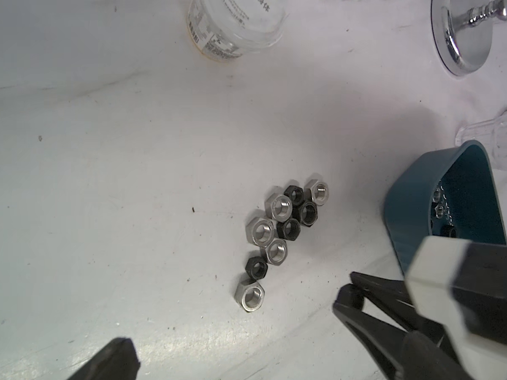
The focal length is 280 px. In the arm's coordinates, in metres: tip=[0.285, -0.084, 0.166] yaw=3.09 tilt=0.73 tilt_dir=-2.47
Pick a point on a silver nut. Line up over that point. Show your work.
Silver nut: at (250, 293)
Where the gripper would land: (153, 254)
Gap right in the image ≈ 0.084 m
Gap up in the image ≈ -0.044 m
Image right, in the arm's axes = (cos(yaw), sin(yaw)) = (cos(3.09), sin(3.09)) = (-0.999, 0.052)
Image up, in the arm's axes = (-sin(yaw), cos(yaw)) = (-0.052, -0.999)
Move = gap right * image right + gap up * image up = 0.084 * (-0.999, 0.052) + (-0.044) * (-0.052, -0.999) = (-0.082, 0.048) m
Target = tip + move = (0.285, -0.084) + (-0.082, 0.048) = (0.203, -0.036) m
Distance to move = sqrt((-0.082)^2 + 0.048^2) = 0.095 m
Lined up before the move (within 0.02 m)? 0.095 >= 0.02, so no
